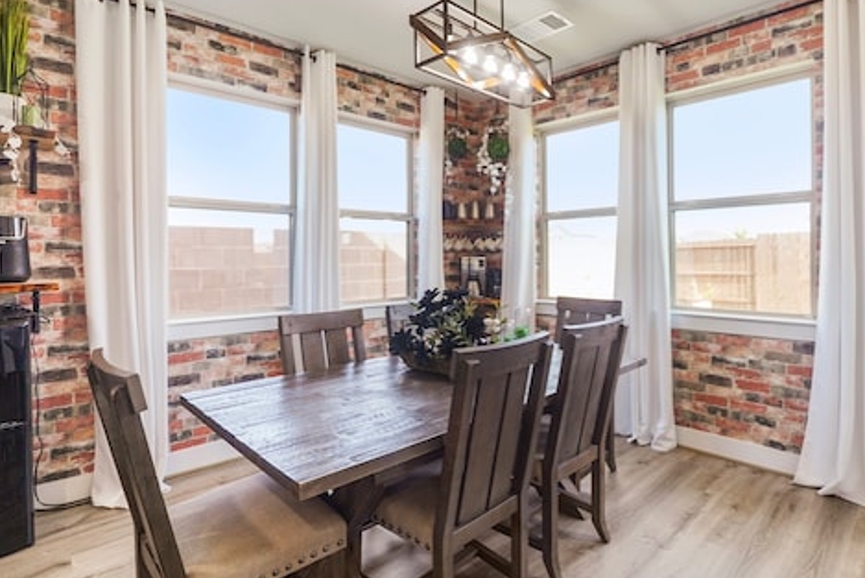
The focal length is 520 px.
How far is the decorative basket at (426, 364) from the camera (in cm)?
241.9
